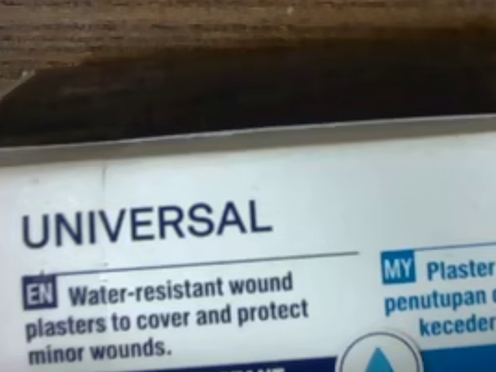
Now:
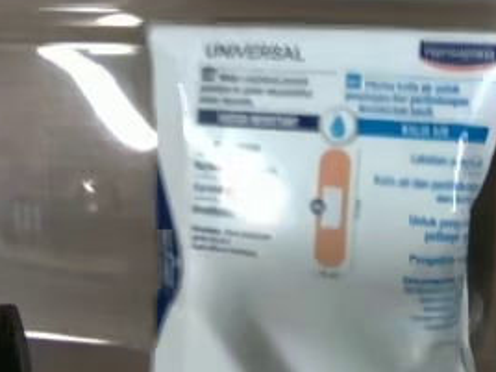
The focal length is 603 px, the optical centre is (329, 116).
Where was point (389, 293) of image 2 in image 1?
out of view
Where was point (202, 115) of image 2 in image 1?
moved
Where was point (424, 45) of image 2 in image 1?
moved
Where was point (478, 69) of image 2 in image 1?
moved
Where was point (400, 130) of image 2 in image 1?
moved
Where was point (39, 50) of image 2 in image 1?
out of view
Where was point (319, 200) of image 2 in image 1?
out of view
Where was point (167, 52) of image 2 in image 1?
moved
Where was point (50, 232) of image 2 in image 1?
out of view
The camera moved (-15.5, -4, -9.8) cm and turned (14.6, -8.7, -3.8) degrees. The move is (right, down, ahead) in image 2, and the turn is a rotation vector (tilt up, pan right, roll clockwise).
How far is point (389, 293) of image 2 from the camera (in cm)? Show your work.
Match in image 1: out of view, so can't triangulate
Estimated depth ~ 12.3 cm
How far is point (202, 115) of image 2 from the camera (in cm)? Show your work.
Match in image 1: it moved, so can't triangulate
Estimated depth ~ 13.3 cm
